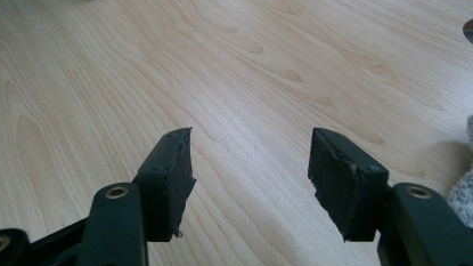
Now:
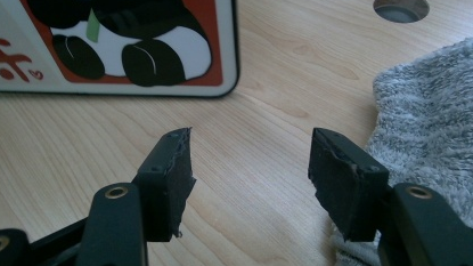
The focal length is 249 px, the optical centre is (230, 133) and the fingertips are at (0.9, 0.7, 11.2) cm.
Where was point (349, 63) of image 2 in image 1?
[432, 90]
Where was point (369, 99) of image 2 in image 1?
[456, 135]
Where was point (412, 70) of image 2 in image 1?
out of view
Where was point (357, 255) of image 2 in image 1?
out of view
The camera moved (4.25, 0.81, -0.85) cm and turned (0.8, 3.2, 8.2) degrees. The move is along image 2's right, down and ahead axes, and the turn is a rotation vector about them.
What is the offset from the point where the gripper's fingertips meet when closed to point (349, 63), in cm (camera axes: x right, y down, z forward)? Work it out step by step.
Same point in image 1: (432, 90)
Lens distortion: small
Without the rotation = (432, 90) rotated by (-0.8, -3.2, -8.2) degrees = (402, 69)
Shift in x = 402 - 349 = 53 px
Pixels from centre = 402 - 230 = 172 px
Depth = (focal length · move right - pixels from centre · move ahead) / shift = (249 · 4.25 - 172 · (-0.85)) / 53 = (1058.25 - (-146.2)) / 53 = 1204.45 / 53 = 22.7 cm
Right of the camera = (x - centre x) · depth / focal length = (349 - 230) · 22.7 / 249 = 10.8 cm
Down from the camera = (y - centre y) · depth / focal length = (63 - 133) · 22.7 / 249 = -6.4 cm
From the fingertips = (right, down, depth) - fingertips = (10.8, -6.4, 22.7) - (0.9, 0.7, 11.2) = (9.9, -7.1, 11.5) cm
Between the fingers? no
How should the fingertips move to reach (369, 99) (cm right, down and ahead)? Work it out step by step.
Same point in image 1: (456, 135)
Lens distortion: small
Without the rotation = (456, 135) rotated by (-0.8, -3.2, -8.2) degrees = (430, 109)
Shift in x = 430 - 369 = 61 px
Pixels from centre = 430 - 230 = 200 px
Depth = (focal length · move right - pixels from centre · move ahead) / shift = (249 · 4.25 - 200 · (-0.85)) / 61 = (1058.25 - (-170)) / 61 = 1228.25 / 61 = 20.1 cm
Right of the camera = (x - centre x) · depth / focal length = (369 - 230) · 20.1 / 249 = 11.2 cm
Down from the camera = (y - centre y) · depth / focal length = (99 - 133) · 20.1 / 249 = -2.7 cm
From the fingertips = (right, down, depth) - fingertips = (11.2, -2.7, 20.1) - (0.9, 0.7, 11.2) = (10.3, -3.4, 8.9) cm
Between the fingers? no
